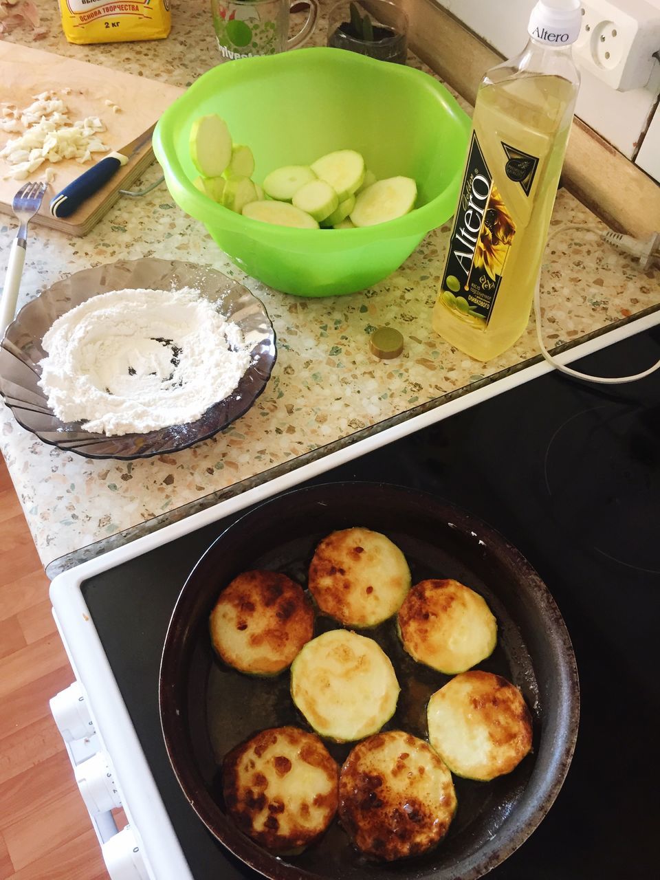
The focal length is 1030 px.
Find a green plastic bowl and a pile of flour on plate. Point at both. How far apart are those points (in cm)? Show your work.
Green plastic bowl: pixel (309, 131), depth ≈ 94.6 cm
Pile of flour on plate: pixel (140, 360), depth ≈ 77.8 cm
Gap in the image plane ≈ 25.5 cm
Depth gap = 94.6 - 77.8 = 16.8 cm
Straight-line distance = √(gap in the image plane² + depth gap²) = √(25.5² + 16.8²) = 30.5 cm
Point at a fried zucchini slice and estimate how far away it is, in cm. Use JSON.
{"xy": [282, 788], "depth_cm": 61.0}
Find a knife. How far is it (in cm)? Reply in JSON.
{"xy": [95, 177], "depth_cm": 90.8}
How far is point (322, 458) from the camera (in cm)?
74.8
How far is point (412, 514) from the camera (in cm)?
69.6
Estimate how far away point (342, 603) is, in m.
0.68
